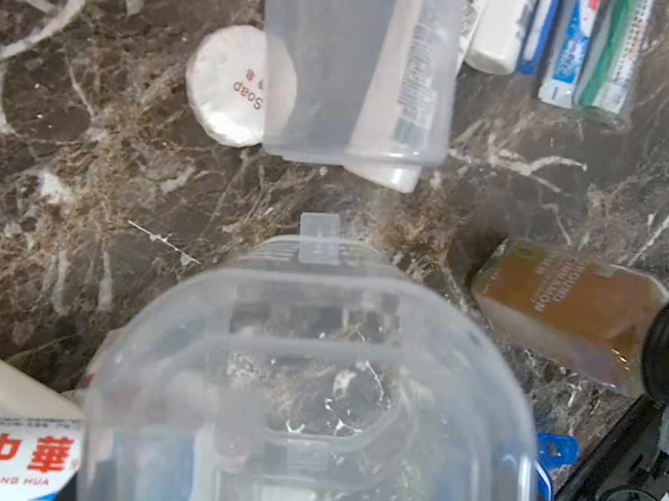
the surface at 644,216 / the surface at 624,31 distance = 5.1 inches
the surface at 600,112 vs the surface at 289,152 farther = the surface at 600,112
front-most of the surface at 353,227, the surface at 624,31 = the surface at 353,227
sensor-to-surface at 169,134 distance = 8.0 inches
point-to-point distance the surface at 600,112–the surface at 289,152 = 8.5 inches
